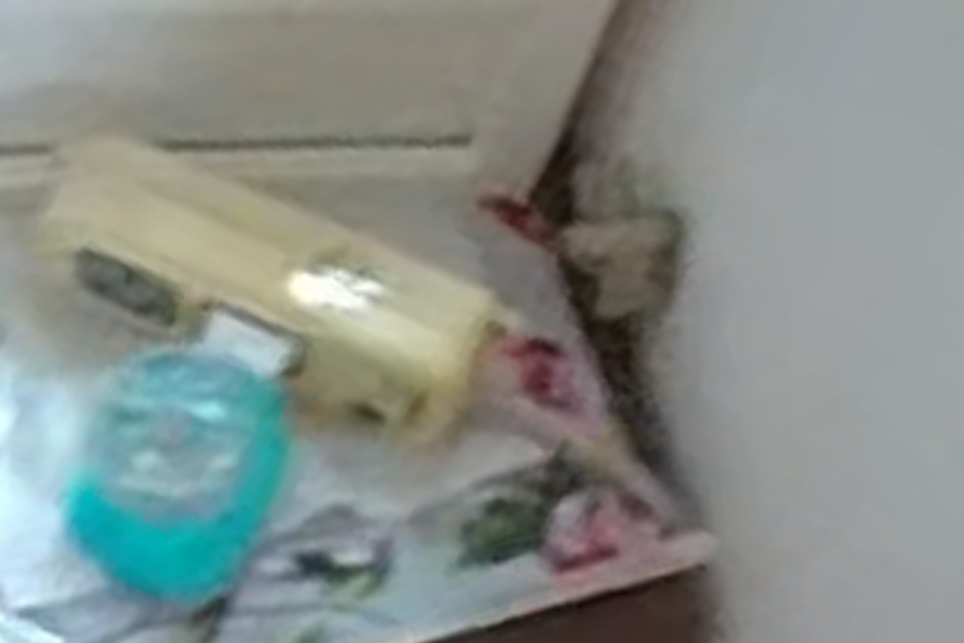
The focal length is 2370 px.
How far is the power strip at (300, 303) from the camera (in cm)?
71.0
